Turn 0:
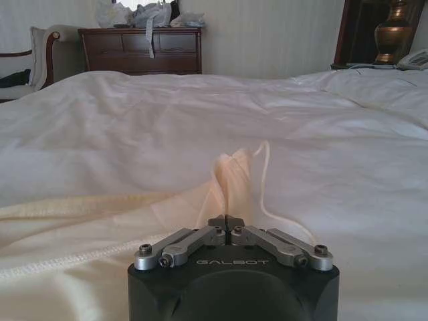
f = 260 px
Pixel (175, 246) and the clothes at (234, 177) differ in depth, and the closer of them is pixel (175, 246).
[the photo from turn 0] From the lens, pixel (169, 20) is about 257 centimetres away.
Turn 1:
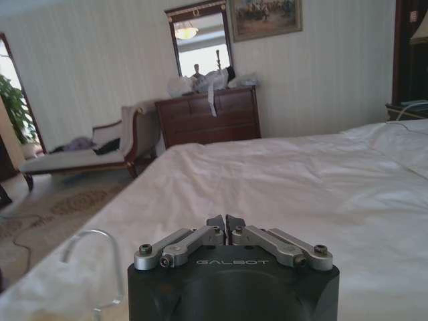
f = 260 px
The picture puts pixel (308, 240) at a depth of 58 centimetres.
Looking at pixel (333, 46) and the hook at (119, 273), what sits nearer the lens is the hook at (119, 273).
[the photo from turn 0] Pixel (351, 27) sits 286 centimetres from the camera.
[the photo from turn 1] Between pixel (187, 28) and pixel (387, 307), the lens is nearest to pixel (387, 307).
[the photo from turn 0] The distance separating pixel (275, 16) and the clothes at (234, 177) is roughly 322 centimetres.
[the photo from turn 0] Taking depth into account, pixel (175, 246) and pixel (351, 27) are 349 centimetres apart.
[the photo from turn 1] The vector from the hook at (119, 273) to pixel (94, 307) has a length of 9 centimetres.
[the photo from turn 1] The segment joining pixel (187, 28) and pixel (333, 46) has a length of 176 centimetres.
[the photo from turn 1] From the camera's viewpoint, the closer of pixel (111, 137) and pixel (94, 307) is pixel (94, 307).
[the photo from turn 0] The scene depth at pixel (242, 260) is 13 centimetres.
